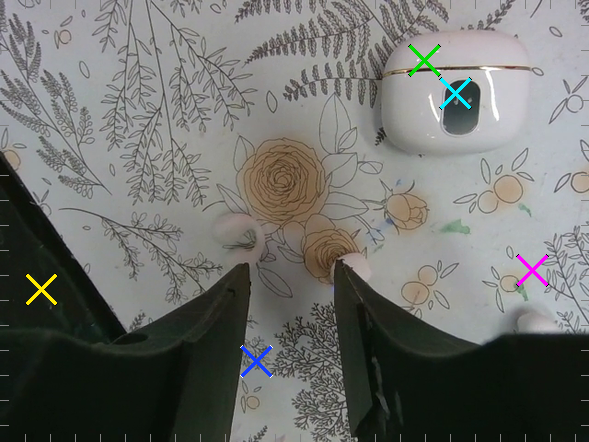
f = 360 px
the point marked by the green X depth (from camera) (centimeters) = 13
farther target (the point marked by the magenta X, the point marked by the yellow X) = point marked by the yellow X
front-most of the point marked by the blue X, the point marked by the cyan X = point marked by the cyan X
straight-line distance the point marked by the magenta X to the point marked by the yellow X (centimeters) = 25
